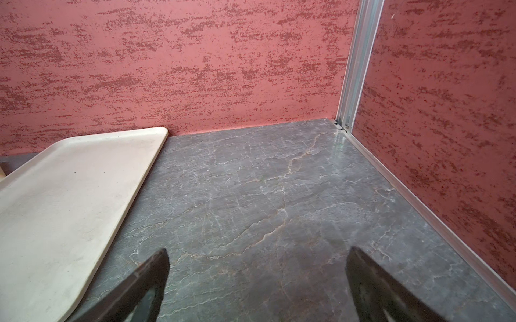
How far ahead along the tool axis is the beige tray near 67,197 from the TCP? roughly 18.2cm
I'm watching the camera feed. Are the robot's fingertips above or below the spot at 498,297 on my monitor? above
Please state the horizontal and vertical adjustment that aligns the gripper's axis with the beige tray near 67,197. left 31.0cm, then down 10.5cm
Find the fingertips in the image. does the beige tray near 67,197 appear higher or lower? higher
